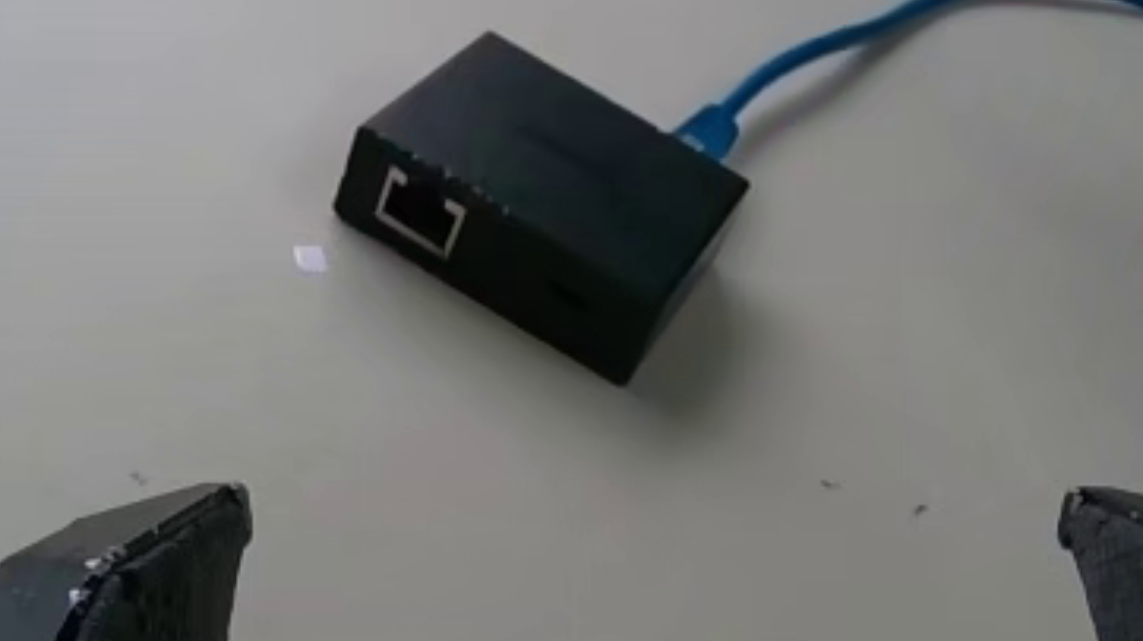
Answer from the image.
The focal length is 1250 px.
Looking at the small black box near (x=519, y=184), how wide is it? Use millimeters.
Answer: Around 58 mm
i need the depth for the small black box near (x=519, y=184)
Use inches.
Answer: Around 8.0 in
